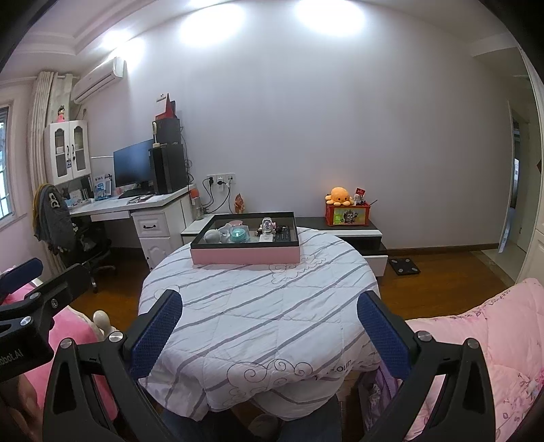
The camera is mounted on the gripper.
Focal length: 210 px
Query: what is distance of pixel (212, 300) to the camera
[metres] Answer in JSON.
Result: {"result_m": 0.400}
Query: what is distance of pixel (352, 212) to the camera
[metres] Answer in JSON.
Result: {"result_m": 1.475}
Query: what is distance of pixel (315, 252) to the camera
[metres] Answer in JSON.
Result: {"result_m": 0.562}
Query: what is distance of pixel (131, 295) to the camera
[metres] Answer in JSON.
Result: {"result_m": 1.440}
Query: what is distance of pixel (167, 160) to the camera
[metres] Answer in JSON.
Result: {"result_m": 1.343}
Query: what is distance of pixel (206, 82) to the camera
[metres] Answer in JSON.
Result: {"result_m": 1.373}
